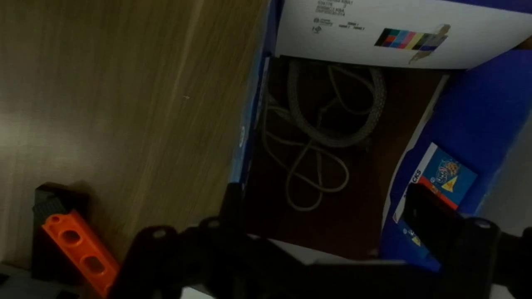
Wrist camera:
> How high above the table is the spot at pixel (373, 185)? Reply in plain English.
Relative to the table, the height of the spot at pixel (373, 185) is 0.020 meters.
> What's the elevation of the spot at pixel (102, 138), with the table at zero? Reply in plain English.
Relative to the table, the height of the spot at pixel (102, 138) is 0.000 meters.
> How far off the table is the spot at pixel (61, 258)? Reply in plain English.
The spot at pixel (61, 258) is 0.018 meters above the table.
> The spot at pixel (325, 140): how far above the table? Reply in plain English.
Relative to the table, the height of the spot at pixel (325, 140) is 0.017 meters.
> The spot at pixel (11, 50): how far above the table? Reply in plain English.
Relative to the table, the height of the spot at pixel (11, 50) is 0.000 meters.
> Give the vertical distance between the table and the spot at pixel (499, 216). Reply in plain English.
Measured up from the table, the spot at pixel (499, 216) is at 0.162 meters.
